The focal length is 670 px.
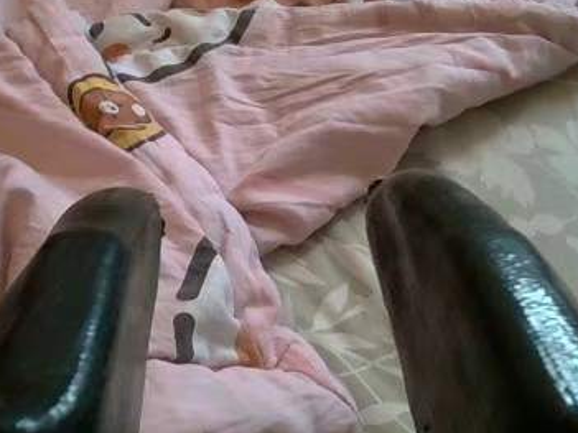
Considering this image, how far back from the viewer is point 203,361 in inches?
11.21

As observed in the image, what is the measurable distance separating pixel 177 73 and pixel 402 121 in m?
0.16

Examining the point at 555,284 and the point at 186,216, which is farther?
the point at 186,216

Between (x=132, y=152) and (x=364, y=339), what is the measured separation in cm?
16.6

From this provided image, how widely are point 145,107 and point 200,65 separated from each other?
2.38 inches

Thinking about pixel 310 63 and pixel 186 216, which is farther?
pixel 310 63

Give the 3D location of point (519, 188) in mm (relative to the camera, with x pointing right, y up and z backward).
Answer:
(154, 19, -452)

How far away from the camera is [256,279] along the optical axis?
340 mm

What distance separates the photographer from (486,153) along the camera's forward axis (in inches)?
18.51

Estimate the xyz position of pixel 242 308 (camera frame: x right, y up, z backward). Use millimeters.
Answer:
(-24, -45, -322)

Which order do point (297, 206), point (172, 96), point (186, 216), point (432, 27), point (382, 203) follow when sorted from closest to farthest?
point (382, 203)
point (186, 216)
point (297, 206)
point (172, 96)
point (432, 27)

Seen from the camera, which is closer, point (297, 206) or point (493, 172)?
point (297, 206)

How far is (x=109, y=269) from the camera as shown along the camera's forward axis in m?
0.07

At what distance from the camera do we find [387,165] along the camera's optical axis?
42.8cm

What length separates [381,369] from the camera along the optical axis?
0.36 m

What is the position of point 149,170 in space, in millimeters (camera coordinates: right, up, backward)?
(-77, 25, -352)

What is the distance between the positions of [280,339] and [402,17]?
0.950 feet

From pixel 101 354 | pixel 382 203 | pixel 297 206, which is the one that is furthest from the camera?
pixel 297 206

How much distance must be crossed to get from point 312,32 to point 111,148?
0.21 metres

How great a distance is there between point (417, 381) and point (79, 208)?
0.05 metres

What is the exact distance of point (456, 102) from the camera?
0.45 m

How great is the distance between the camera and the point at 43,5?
1.482 feet

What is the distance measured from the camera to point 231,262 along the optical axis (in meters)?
0.33
